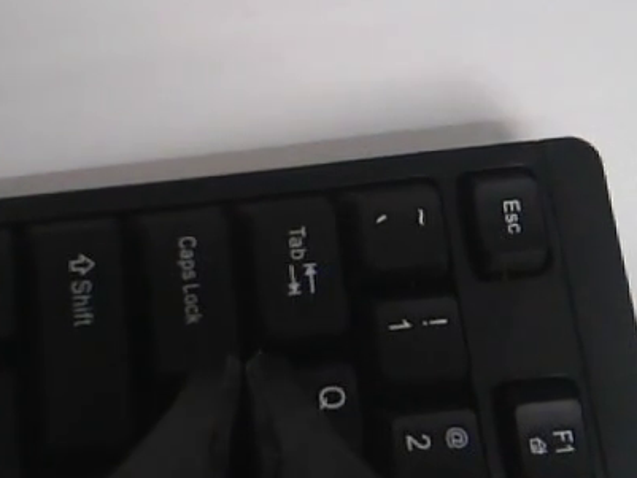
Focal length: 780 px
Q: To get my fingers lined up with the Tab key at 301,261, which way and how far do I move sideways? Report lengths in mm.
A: Right: 11 mm.
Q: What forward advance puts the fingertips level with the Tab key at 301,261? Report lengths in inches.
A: Approximately 1.0 in.
